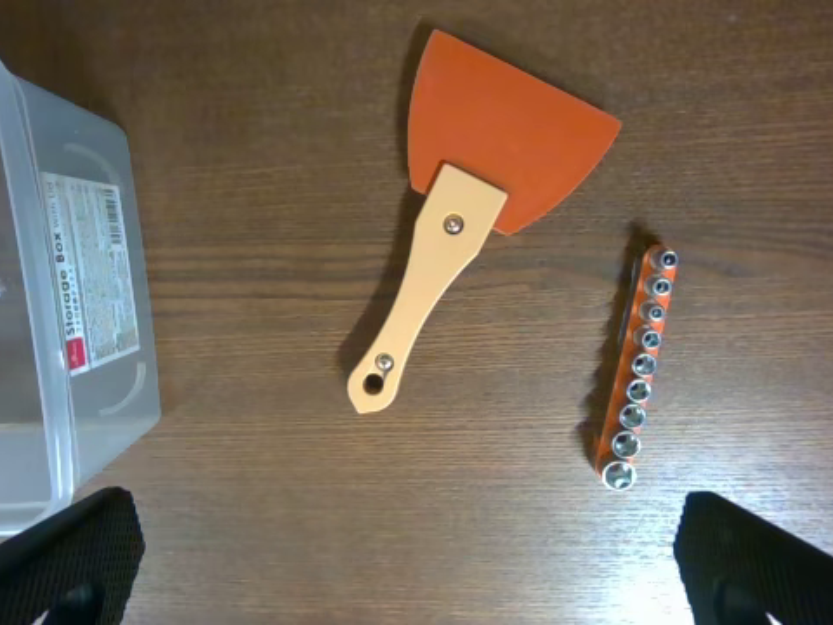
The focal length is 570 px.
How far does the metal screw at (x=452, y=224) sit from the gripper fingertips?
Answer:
0.197 meters
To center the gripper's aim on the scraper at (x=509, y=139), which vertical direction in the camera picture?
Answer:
up
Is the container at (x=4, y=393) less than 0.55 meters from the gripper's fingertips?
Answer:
yep
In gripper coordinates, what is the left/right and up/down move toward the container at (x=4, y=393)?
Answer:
0.228 meters to the left, 0.104 meters down
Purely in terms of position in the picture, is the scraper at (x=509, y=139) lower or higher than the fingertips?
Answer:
higher
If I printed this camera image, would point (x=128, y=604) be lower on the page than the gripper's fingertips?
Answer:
yep
